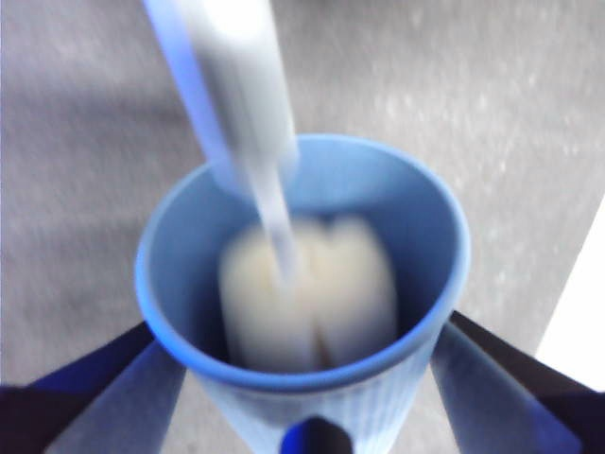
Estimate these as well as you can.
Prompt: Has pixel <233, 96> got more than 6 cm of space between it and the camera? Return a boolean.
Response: True

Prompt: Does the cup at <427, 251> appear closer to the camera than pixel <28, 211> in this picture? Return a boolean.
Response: True

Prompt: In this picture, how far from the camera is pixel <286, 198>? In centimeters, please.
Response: 13.0 cm.

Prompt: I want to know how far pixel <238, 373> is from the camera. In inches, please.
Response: 2.9 in.

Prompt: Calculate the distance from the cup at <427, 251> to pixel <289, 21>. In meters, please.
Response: 0.131 m.

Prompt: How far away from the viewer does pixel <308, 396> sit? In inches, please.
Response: 2.8 in.

